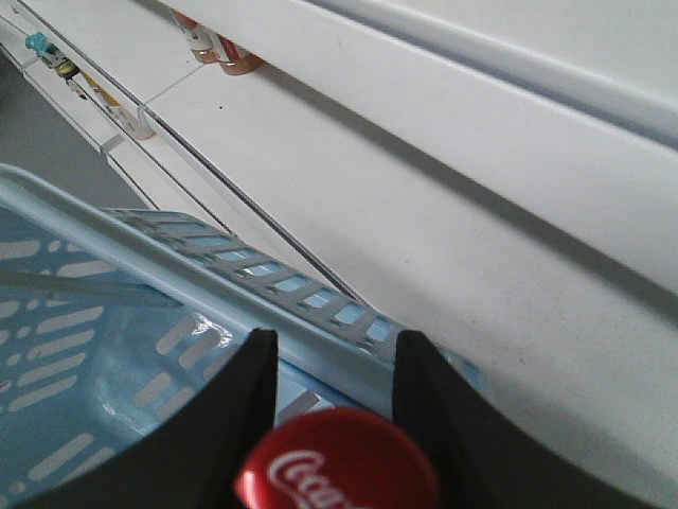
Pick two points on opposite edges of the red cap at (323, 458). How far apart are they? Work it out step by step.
Actual size ≈ 2.3 cm
Edge pixels: (248, 458), (426, 458)
Size in pixels = 426 - 248 = 178 px
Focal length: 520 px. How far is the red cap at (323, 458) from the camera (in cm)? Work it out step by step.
Distance from the camera = focal length × actual size / size in pixels = 520 × 2.3 / 178 = 6.7 cm
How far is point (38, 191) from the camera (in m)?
0.177
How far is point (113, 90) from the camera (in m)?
0.763
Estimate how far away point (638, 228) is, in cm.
11.5
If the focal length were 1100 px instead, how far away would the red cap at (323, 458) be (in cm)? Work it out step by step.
Distance from the camera = focal length × actual size / size in pixels = 1100 × 2.3 / 178 = 14.2 cm
